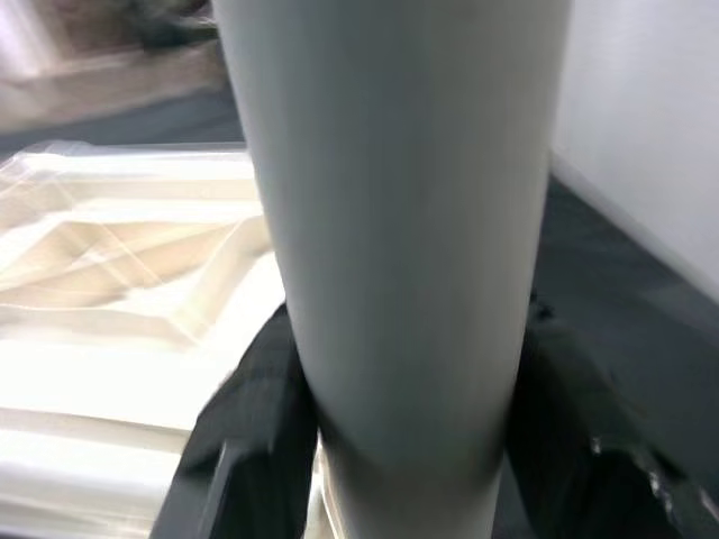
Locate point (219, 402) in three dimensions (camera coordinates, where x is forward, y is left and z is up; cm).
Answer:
(6.4, 1.9, -2.0)

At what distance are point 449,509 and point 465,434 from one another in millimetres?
19

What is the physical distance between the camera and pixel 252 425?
2.34 inches

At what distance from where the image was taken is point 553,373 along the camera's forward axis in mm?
65

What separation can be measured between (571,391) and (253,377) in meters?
0.045

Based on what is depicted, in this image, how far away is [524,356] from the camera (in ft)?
0.234

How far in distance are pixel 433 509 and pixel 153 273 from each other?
289 mm

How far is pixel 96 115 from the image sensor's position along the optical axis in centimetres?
80.4

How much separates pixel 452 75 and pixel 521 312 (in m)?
0.033

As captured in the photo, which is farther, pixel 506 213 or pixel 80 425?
pixel 80 425

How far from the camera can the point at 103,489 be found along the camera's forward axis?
0.601ft

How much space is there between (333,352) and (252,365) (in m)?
0.016

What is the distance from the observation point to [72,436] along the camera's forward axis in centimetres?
20.0

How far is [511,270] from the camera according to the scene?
5.6 centimetres

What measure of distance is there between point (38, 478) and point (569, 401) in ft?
0.712

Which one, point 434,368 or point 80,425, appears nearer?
point 434,368

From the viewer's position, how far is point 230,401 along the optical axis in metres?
0.063

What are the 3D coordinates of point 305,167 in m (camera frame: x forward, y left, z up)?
(0.051, 0.006, 0.011)

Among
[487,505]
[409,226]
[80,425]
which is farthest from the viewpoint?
[80,425]

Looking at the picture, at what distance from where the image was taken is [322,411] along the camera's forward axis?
0.227 feet

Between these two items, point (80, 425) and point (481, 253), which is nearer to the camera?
point (481, 253)

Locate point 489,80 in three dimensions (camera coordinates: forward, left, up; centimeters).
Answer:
(4.7, -1.4, 1.9)

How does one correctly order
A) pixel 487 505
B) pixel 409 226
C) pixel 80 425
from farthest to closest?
pixel 80 425
pixel 487 505
pixel 409 226
